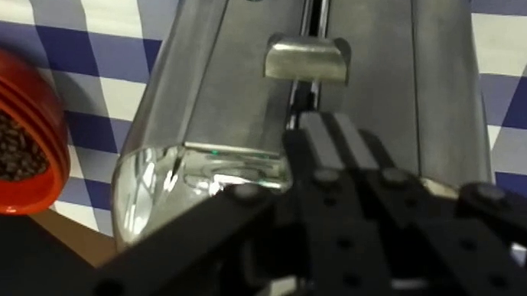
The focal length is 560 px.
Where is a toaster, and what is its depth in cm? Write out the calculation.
Location: (323, 21)
Opposite edges: (145, 92), (471, 34)
Size in pixels = √((471 − 145)² + (92 − 34)²) = 331 px
Real size ≈ 14.2 cm
Distance = focal length × real size ÷ size in pixels = 560 × 14.2 ÷ 331 = 24.0 cm
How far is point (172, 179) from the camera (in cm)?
20.6
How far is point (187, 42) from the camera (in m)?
0.248
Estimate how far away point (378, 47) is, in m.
0.223
